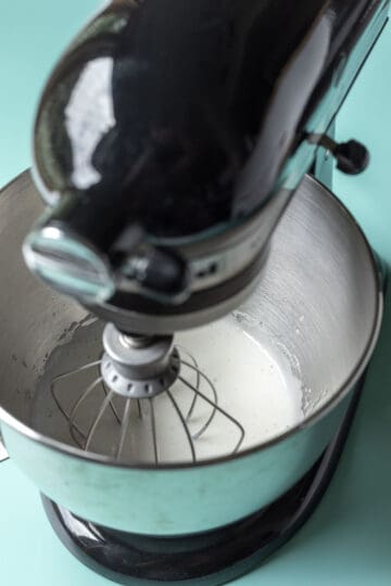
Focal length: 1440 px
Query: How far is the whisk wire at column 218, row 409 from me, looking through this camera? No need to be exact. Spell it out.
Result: Thirty-three inches.
